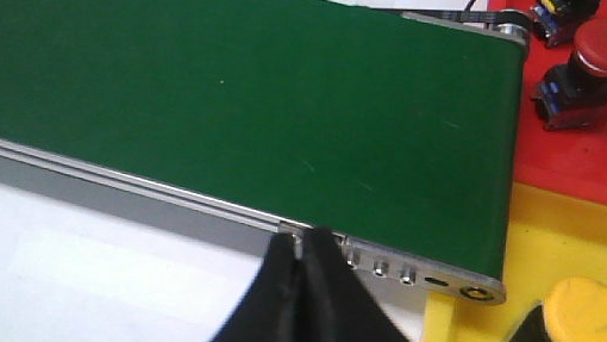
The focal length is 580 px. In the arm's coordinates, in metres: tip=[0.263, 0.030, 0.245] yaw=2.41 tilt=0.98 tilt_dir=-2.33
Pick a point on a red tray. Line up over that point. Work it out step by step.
Red tray: pixel (598, 156)
Going straight down, the gripper lands: below the picture
Error right in the picture ≈ 0.204 m
Error up in the picture ≈ 0.165 m
Picture right, in the arm's axes = (cos(yaw), sin(yaw)) = (cos(2.41), sin(2.41)) = (-0.744, 0.668)
Picture up, in the arm's axes = (-sin(yaw), cos(yaw)) = (-0.668, -0.744)
Move = error right × picture right + error up × picture up = 0.204 × (-0.744, 0.668) + 0.165 × (-0.668, -0.744) = (-0.262, 0.014) m
Target = tip + move = (0.263, 0.030) + (-0.262, 0.014) = (0.001, 0.044) m
Length of the move = √((-0.262)² + 0.014²) = 0.262 m
Lined up before the move (within 0.02 m)? 0.262 ≥ 0.02, so no
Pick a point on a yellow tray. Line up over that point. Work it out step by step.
Yellow tray: pixel (586, 227)
Going straight down, the gripper lands: below the picture
Error right in the picture ≈ 0.177 m
Error up in the picture ≈ 0.110 m
Picture right, in the arm's axes = (cos(yaw), sin(yaw)) = (cos(2.41), sin(2.41)) = (-0.744, 0.668)
Picture up, in the arm's axes = (-sin(yaw), cos(yaw)) = (-0.668, -0.744)
Move = error right × picture right + error up × picture up = 0.177 × (-0.744, 0.668) + 0.110 × (-0.668, -0.744) = (-0.205, 0.036) m
Target = tip + move = (0.263, 0.030) + (-0.205, 0.036) = (0.058, 0.066) m
Length of the move = √((-0.205)² + 0.036²) = 0.208 m
Lined up before the move (within 0.02 m)? 0.208 ≥ 0.02, so no
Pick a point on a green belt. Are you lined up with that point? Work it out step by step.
Green belt: pixel (216, 72)
Going straight down, the gripper lands: below the picture
Error right in the picture ≈ -0.045 m
Error up in the picture ≈ 0.179 m
Picture right, in the arm's axes = (cos(yaw), sin(yaw)) = (cos(2.41), sin(2.41)) = (-0.744, 0.668)
Picture up, in the arm's axes = (-sin(yaw), cos(yaw)) = (-0.668, -0.744)
Move = error right × picture right + error up × picture up = -0.045 × (-0.744, 0.668) + 0.179 × (-0.668, -0.744) = (-0.086, -0.163) m
Target = tip + move = (0.263, 0.030) + (-0.086, -0.163) = (0.177, -0.133) m
Length of the move = √((-0.086)² + (-0.163)²) = 0.184 m
Lined up (within 0.02 m)? 0.184 ≥ 0.02, so no
